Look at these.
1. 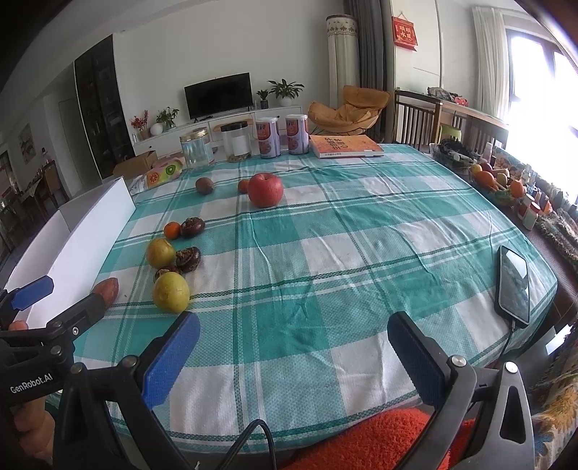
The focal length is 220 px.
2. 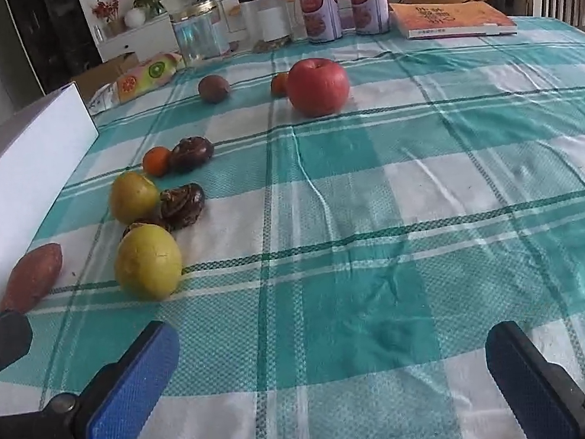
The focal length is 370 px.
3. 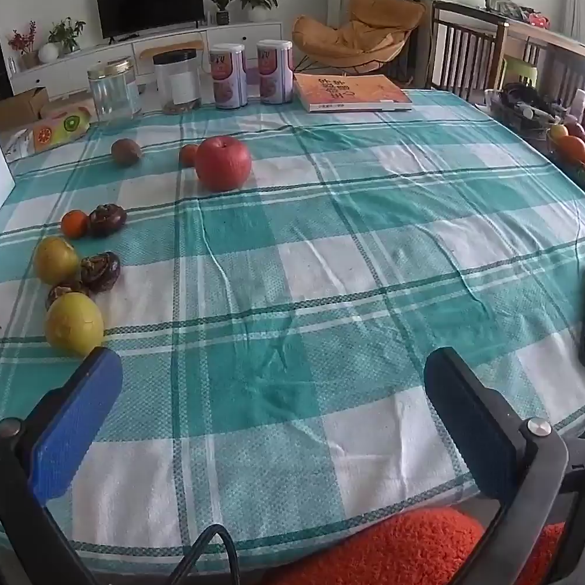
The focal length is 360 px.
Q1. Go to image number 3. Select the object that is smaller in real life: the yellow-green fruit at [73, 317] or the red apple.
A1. yellow-green fruit

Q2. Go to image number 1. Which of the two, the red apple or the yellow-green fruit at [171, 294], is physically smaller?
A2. yellow-green fruit

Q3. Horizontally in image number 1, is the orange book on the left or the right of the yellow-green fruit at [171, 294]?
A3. right

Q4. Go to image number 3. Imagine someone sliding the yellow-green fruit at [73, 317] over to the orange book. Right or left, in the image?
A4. right

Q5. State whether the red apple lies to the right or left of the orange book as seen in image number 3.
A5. left

